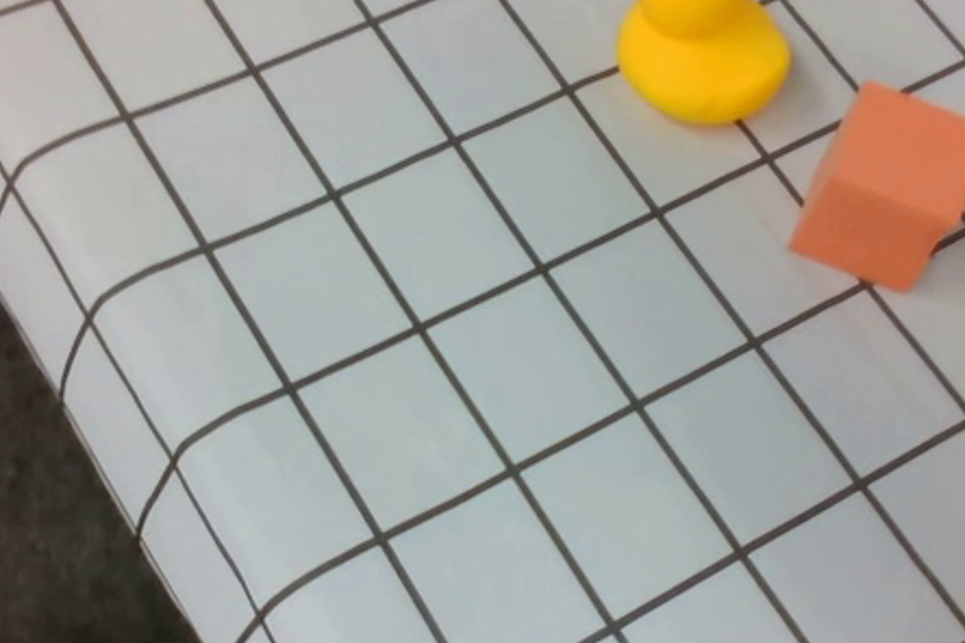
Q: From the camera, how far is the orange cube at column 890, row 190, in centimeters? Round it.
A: 35 cm
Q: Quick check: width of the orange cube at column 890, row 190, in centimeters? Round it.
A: 4 cm
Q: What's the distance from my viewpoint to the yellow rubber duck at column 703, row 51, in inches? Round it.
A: 15 in
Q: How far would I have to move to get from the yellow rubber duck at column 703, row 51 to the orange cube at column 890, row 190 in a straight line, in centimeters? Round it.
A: 7 cm
